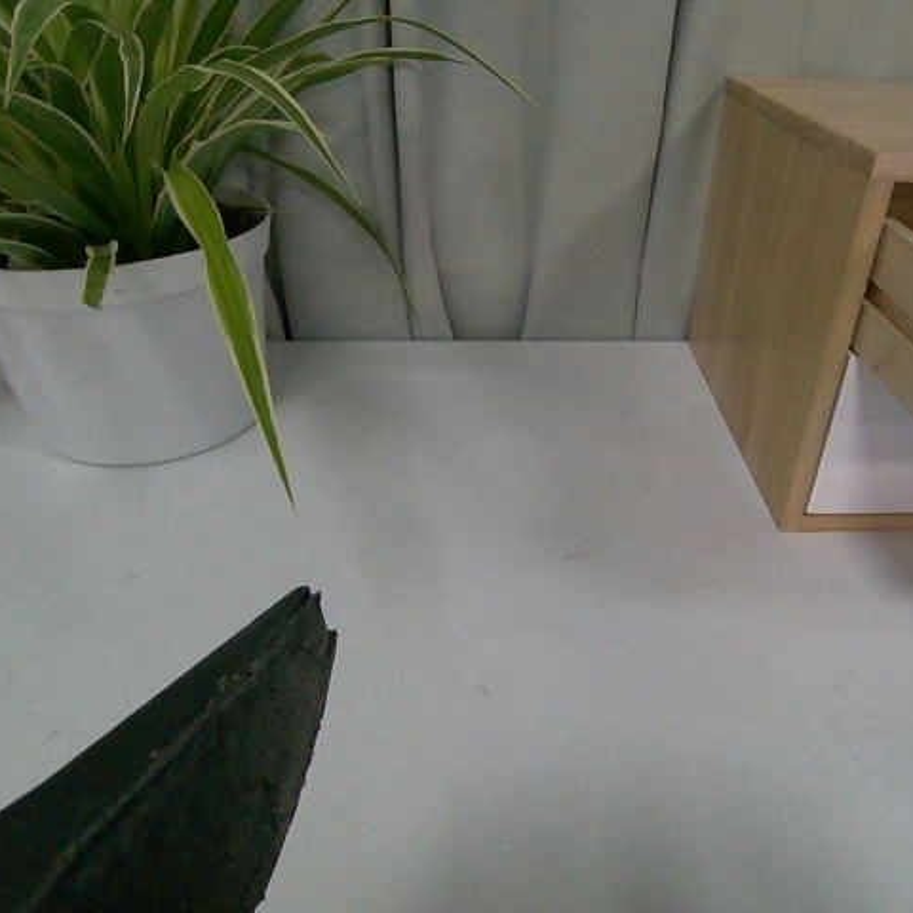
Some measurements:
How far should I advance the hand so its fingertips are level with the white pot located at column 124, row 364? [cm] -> about 31.4 centimeters
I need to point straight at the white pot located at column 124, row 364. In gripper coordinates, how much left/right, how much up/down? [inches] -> 9.9 inches to the left / 3.7 inches down
